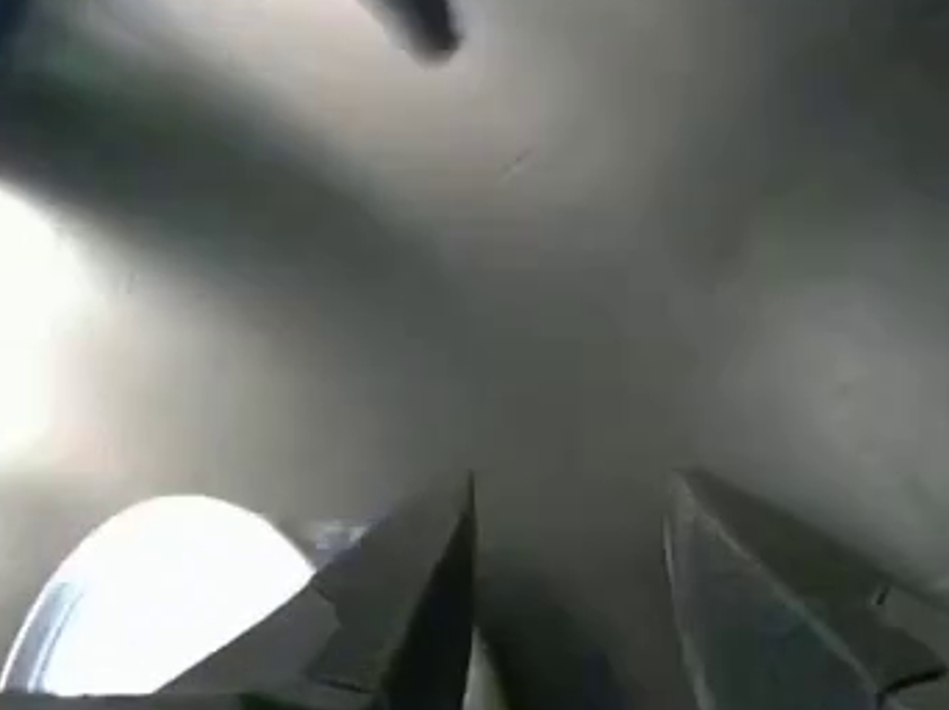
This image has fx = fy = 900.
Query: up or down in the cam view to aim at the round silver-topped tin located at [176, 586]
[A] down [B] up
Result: [A]
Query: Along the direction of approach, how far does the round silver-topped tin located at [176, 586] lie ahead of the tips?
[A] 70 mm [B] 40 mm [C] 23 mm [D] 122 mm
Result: [B]
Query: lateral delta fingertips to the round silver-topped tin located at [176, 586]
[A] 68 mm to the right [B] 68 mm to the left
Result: [B]
